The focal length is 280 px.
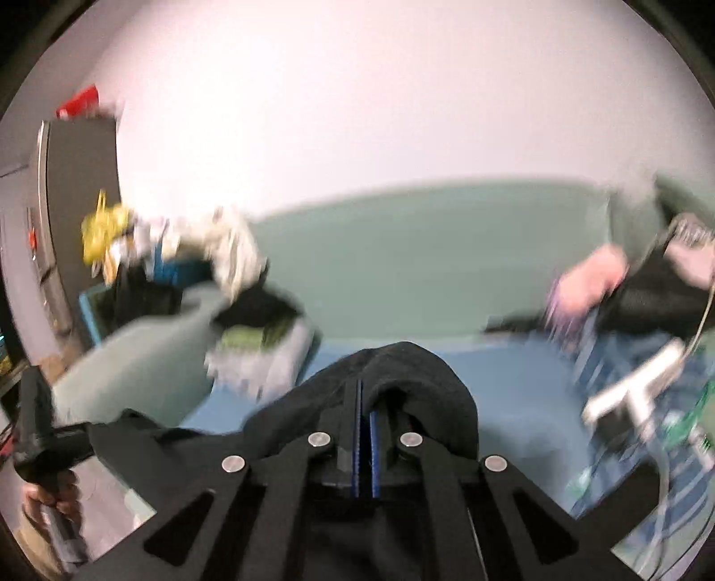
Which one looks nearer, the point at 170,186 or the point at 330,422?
the point at 330,422

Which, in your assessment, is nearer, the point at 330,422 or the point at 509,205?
the point at 330,422

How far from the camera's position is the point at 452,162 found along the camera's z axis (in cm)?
63.3

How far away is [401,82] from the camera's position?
56.7 cm

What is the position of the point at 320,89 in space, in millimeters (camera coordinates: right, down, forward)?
(-116, -624, 605)

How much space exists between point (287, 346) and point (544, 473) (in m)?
0.604

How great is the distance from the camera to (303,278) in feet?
2.532

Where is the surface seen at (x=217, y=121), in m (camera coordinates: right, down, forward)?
(-0.481, -0.619, 0.676)

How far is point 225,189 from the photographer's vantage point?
0.765 metres

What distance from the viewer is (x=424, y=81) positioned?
0.554 metres

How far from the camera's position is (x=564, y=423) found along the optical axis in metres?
0.314

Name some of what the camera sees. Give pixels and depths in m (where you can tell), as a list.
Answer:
- green sofa (425,250): 0.669 m
- dark cabinet (76,188)

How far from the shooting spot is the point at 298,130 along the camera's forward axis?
665mm

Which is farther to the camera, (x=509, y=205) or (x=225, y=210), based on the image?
(x=225, y=210)

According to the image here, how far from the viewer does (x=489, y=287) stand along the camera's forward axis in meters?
0.664

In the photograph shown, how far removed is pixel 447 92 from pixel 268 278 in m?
0.753

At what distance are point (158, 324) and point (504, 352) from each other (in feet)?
2.727

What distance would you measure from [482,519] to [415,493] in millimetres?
20
